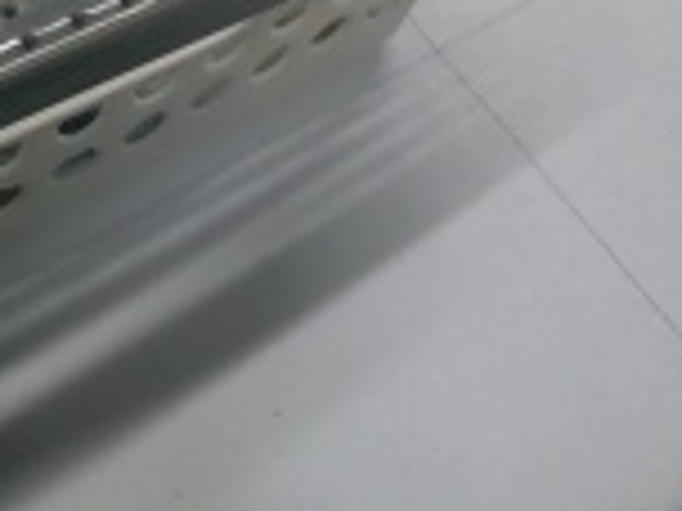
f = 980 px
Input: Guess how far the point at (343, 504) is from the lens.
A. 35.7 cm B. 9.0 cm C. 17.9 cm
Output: C. 17.9 cm
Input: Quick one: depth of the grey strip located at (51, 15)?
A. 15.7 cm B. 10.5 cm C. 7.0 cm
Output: B. 10.5 cm
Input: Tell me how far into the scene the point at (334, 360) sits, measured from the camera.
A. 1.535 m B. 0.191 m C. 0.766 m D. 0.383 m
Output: B. 0.191 m
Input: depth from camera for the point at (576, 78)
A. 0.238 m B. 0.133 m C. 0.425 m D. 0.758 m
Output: A. 0.238 m
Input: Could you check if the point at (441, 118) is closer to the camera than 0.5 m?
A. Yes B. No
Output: A. Yes
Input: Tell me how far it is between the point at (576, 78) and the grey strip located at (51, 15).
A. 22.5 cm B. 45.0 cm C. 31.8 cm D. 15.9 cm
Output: D. 15.9 cm
